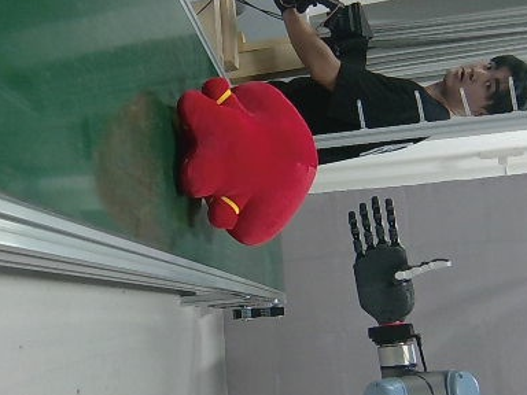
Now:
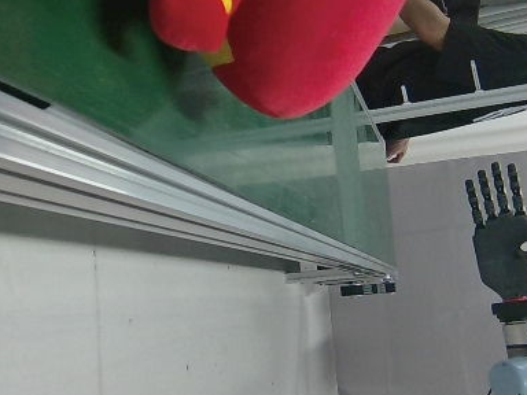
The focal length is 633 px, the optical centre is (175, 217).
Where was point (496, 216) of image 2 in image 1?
[374, 246]
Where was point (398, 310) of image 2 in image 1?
[287, 332]
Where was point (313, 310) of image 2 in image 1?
[206, 332]
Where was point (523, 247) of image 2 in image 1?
[397, 276]
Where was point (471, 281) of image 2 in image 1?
[352, 306]
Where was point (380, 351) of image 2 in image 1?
[269, 372]
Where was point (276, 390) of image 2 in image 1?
out of view
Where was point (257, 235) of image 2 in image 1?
[139, 272]
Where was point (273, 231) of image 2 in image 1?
[157, 267]
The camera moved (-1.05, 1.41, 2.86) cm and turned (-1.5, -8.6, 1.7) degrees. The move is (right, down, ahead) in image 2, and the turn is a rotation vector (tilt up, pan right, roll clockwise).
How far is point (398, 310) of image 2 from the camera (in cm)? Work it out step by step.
Match in image 1: (287, 332)
Lens distortion: small
With the camera's turn undone = (287, 332) rotated by (1.5, 8.6, -1.7) degrees = (391, 314)
Shift in x = 391 - 398 = -7 px, too small to triangulate
Depth by eye ≈ 158.8 cm
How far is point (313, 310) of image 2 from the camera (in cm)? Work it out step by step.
Match in image 1: (206, 332)
Lens distortion: small
With the camera's turn undone = (206, 332) rotated by (1.5, 8.6, -1.7) degrees = (306, 315)
Shift in x = 306 - 313 = -7 px, too small to triangulate
Depth by eye ≈ 146.5 cm
